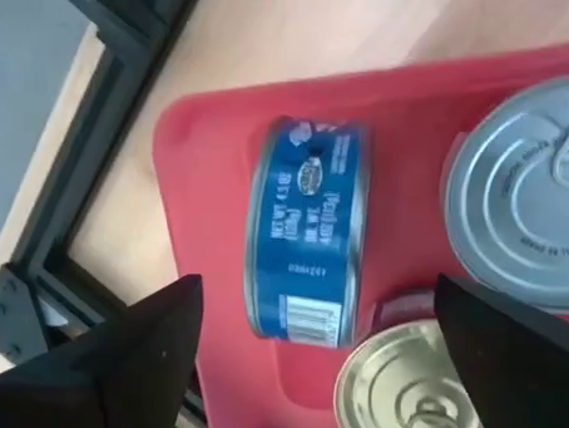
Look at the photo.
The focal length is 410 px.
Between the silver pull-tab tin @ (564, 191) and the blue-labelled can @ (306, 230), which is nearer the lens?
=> The blue-labelled can is closest.
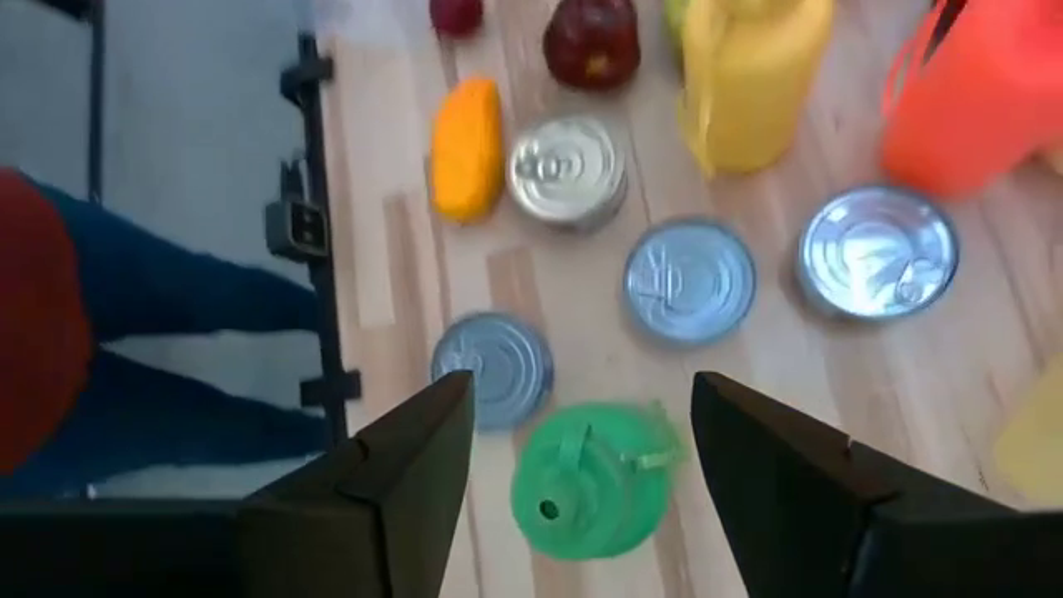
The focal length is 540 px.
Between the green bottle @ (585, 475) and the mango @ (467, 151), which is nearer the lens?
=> The green bottle is closest.
